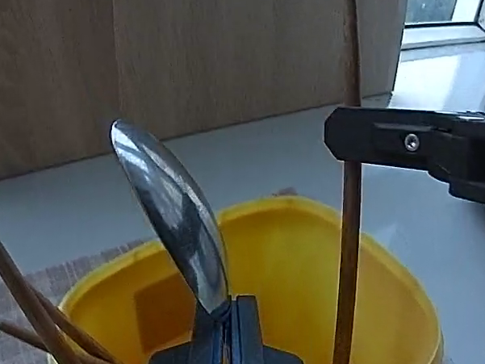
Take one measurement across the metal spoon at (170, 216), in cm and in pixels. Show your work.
Real span: about 1.4 cm
Endpoints: (152, 227), (204, 198)
Span in the image = sqrt((204 - 152)^2 + (227 - 198)^2) = 60 px
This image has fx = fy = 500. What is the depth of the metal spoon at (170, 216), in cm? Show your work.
Depth = focal length * real span / span in the image = 500 * 1.4 / 60 = 11.7 cm
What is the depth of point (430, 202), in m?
0.470
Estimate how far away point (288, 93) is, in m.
0.566
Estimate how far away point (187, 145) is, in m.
0.511
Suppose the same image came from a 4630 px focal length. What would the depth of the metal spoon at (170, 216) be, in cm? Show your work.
Depth = focal length * real span / span in the image = 4630 * 1.4 / 60 = 108.0 cm
